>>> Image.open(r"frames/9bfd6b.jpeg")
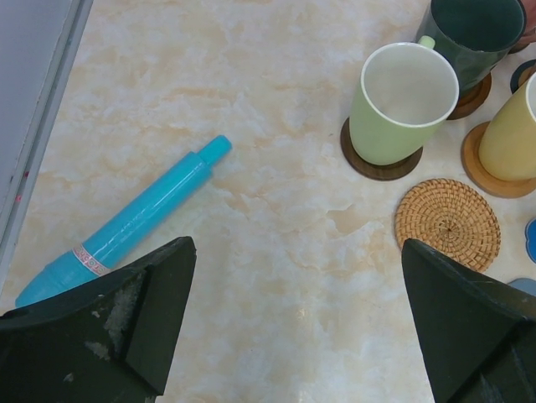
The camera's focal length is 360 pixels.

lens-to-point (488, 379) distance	0.078 m
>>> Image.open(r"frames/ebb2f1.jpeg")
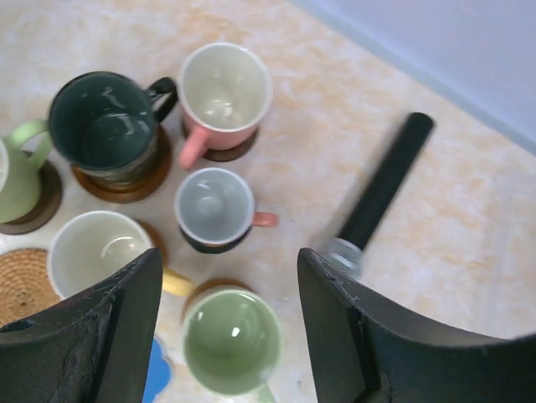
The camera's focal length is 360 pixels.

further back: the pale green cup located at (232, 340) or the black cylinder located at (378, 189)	The black cylinder
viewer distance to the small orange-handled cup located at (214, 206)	0.340 m
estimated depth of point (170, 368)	0.374 m
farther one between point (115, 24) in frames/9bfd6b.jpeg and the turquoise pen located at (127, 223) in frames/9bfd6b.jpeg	Point (115, 24) in frames/9bfd6b.jpeg
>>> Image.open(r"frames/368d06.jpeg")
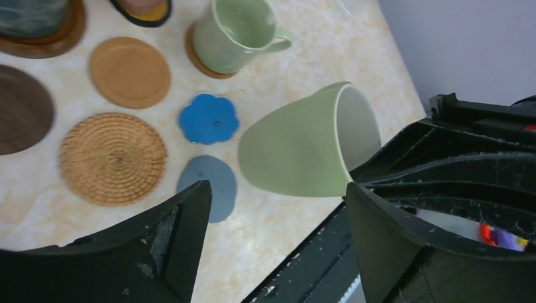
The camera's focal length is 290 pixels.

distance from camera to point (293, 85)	0.497 m
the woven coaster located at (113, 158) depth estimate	0.326 m
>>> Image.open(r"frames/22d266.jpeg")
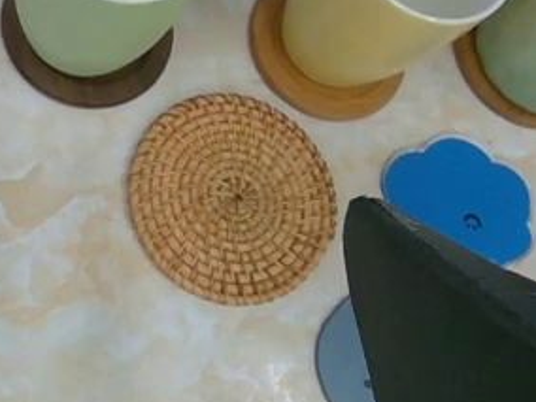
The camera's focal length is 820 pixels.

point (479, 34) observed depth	0.481 m
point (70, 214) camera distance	0.385 m
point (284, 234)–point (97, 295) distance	0.098 m
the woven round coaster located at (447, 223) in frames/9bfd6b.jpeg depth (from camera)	0.354 m
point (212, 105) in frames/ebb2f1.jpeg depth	0.371 m
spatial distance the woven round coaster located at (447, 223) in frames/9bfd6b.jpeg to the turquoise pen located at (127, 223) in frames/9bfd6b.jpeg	0.310 m
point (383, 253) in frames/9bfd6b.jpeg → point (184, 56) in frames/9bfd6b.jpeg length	0.318 m
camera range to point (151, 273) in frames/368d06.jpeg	0.082 m
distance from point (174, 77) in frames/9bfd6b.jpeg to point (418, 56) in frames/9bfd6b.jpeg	0.267 m
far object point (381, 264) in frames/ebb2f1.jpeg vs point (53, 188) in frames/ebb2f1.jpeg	Point (381, 264) in frames/ebb2f1.jpeg
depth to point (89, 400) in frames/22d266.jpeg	0.369 m
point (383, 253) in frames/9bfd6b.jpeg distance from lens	0.353 m
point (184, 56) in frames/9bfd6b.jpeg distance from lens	0.432 m
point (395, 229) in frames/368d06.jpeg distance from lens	0.084 m
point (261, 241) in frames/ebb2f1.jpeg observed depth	0.415 m
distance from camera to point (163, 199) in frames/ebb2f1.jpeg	0.397 m
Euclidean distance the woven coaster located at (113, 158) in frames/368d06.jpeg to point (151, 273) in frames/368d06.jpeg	0.283 m
